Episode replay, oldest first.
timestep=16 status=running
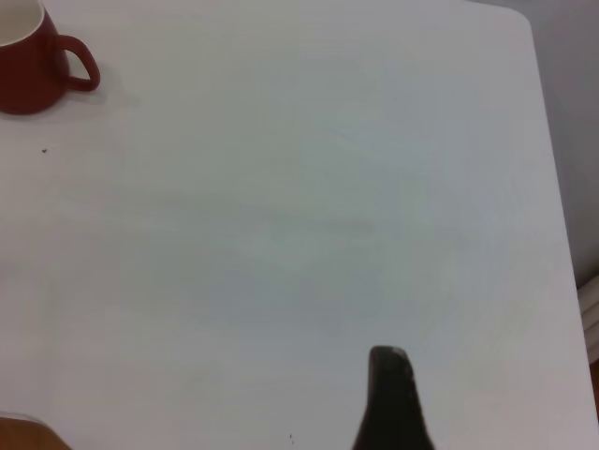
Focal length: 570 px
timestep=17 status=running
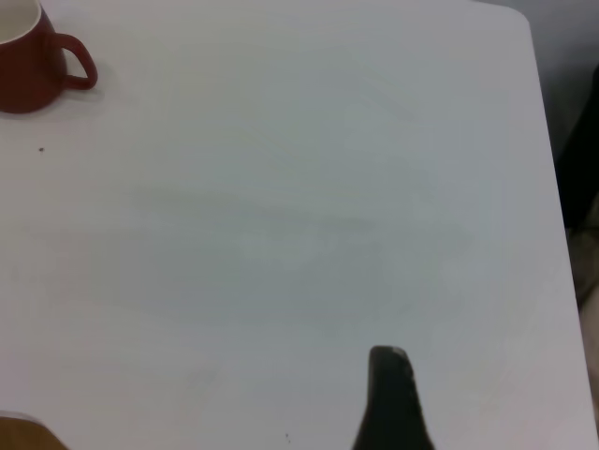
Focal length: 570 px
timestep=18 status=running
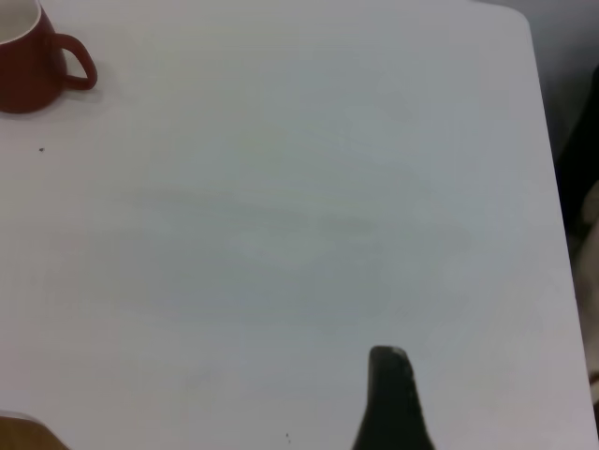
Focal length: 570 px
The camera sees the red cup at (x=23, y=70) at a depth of forty-seven centimetres.
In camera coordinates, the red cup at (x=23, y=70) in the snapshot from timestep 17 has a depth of forty-seven centimetres.
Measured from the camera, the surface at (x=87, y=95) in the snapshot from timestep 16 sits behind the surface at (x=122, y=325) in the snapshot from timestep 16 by eleven centimetres.
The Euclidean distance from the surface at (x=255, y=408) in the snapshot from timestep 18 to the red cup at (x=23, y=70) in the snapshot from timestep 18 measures thirty-three centimetres.
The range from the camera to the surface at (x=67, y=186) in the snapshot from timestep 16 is fifty centimetres.
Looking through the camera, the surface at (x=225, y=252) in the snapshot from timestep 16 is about forty-eight centimetres away.
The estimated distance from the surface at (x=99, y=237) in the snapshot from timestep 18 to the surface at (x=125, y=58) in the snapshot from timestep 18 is twenty-one centimetres.
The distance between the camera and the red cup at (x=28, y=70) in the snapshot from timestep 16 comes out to forty-seven centimetres.
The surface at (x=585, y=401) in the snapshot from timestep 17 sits forty-four centimetres from the camera.
